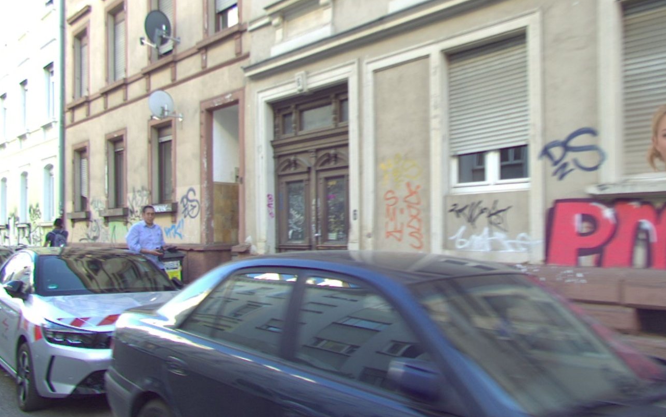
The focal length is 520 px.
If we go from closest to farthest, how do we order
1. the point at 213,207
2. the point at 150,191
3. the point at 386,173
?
the point at 386,173, the point at 213,207, the point at 150,191

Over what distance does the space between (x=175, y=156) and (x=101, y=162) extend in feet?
13.9

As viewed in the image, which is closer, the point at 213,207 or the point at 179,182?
the point at 213,207

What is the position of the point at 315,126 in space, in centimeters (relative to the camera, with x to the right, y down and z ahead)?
(-31, -156, 1029)

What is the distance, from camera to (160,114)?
37.7 feet

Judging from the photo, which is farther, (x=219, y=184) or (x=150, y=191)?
(x=150, y=191)

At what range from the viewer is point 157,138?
12.8 metres

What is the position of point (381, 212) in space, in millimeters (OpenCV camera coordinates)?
(712, 59, 7373)

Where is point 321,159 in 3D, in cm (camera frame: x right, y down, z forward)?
(-17, -78, 859)

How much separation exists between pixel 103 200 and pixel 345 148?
896 centimetres

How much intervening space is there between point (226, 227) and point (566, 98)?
24.7 feet

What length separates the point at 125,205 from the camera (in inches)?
536

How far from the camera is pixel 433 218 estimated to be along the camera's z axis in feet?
21.9

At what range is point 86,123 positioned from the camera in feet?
51.1

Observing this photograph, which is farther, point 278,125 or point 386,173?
point 278,125

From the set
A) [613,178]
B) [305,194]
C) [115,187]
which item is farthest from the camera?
[115,187]

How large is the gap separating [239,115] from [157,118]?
96.9 inches

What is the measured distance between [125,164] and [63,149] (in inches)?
177

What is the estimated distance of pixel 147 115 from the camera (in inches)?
503

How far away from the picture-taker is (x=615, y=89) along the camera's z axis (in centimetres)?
506

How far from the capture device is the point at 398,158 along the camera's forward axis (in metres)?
7.16

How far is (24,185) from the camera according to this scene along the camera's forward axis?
20.4 metres

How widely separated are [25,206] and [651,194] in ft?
69.5
